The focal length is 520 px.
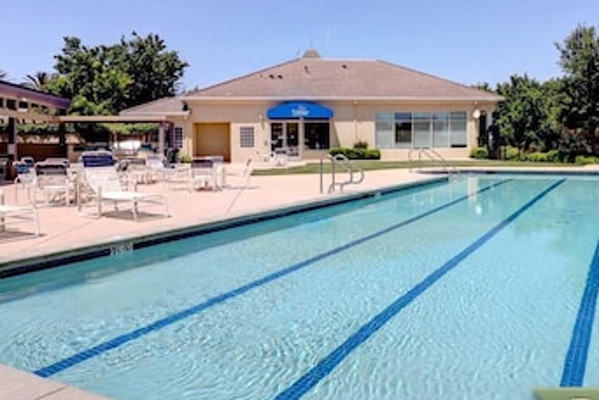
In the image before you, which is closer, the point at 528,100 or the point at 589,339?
the point at 589,339

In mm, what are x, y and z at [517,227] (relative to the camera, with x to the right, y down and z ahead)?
(4899, 617, 11241)

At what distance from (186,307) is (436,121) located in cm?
2689

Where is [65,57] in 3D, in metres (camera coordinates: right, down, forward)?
(-22.04, -13.90, 52.62)

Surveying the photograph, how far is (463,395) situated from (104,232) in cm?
747

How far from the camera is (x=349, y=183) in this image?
17996 millimetres

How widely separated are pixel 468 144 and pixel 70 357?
28682 mm

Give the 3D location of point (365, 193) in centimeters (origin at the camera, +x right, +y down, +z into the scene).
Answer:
(202, -21, 1566)

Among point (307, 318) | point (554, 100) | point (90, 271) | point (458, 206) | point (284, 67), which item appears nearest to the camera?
point (307, 318)

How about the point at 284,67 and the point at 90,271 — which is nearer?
the point at 90,271

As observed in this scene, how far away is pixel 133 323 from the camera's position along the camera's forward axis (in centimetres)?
600

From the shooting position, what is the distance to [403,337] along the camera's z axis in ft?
17.7

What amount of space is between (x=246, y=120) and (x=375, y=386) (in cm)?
2842

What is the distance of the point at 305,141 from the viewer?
105 ft

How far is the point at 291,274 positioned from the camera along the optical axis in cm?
795

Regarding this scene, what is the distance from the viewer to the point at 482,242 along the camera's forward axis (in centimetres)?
975

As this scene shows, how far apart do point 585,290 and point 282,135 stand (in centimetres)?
2599

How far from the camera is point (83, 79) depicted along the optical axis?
155 ft

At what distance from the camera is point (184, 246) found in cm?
977

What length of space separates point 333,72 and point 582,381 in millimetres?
31498

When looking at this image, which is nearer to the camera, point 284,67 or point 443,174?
point 443,174

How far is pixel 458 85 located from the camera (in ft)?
102

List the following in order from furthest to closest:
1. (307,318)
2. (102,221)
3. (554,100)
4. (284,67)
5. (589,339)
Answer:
1. (284,67)
2. (554,100)
3. (102,221)
4. (307,318)
5. (589,339)
